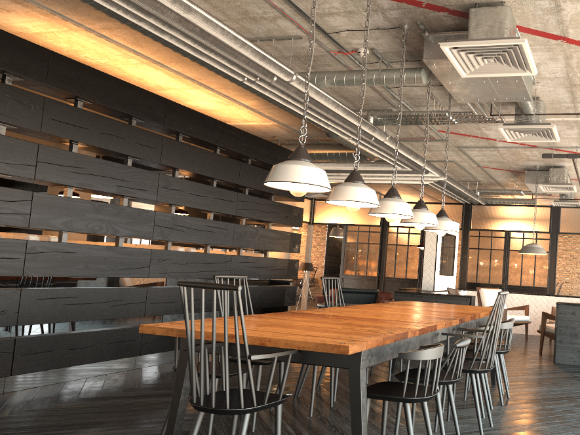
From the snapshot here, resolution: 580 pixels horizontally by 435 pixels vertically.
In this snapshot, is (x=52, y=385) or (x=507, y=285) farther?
(x=507, y=285)

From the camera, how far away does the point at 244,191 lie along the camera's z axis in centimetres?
761

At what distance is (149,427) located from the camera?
4.05m

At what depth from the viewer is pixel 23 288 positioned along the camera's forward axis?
17.0 ft

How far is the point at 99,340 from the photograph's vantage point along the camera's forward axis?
573 cm

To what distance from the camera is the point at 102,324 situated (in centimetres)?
582

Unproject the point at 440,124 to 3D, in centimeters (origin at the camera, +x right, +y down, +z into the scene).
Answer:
(171, -111, 625)

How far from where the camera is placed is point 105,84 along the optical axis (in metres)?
5.72

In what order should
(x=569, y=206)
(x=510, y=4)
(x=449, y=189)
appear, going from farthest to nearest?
(x=569, y=206) → (x=449, y=189) → (x=510, y=4)

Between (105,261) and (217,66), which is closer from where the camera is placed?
(217,66)

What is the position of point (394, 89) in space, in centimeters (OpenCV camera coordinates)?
(111, -140, 595)

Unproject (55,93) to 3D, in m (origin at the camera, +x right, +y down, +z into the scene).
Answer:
(-1.87, -1.04, 5.52)

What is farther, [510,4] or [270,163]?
[270,163]

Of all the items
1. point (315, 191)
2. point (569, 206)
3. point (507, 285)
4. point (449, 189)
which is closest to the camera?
point (315, 191)

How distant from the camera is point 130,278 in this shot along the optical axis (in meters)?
6.06

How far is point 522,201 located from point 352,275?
15.7 ft

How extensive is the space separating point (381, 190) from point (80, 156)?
915cm

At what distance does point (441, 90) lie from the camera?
5.74 m

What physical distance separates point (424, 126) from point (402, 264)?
673 centimetres

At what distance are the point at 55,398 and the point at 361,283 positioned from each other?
9737 mm

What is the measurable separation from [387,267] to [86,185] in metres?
9.19

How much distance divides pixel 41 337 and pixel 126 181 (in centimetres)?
154

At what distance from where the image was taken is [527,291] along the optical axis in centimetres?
1171
